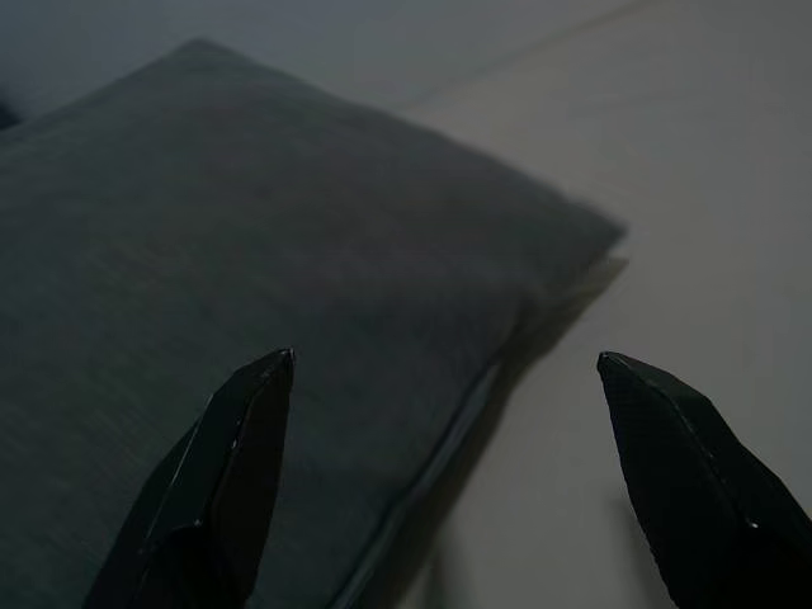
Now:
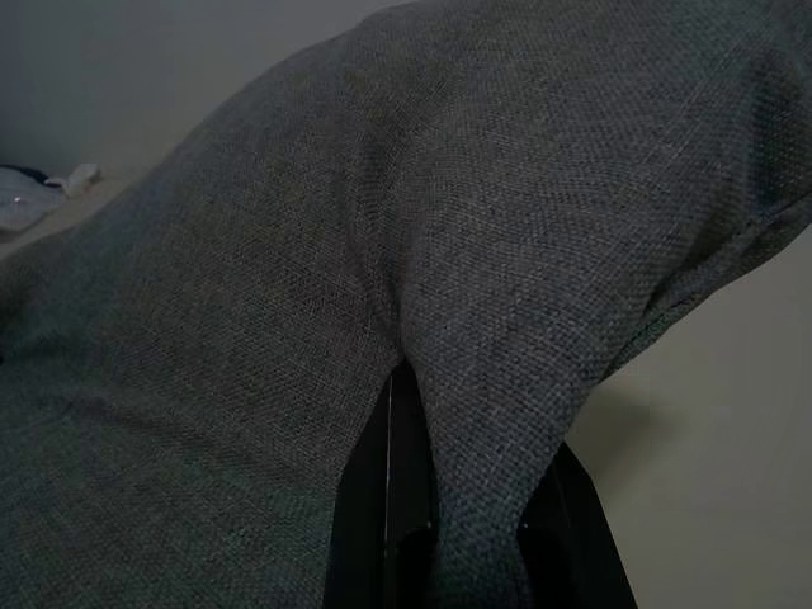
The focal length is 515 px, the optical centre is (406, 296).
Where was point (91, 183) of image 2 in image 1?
hidden
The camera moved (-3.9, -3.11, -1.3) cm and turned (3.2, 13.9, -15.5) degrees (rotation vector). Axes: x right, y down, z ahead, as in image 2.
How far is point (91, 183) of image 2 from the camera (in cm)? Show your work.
Same point in image 1: hidden, so can't triangulate
Depth by eye ≈ 93.2 cm
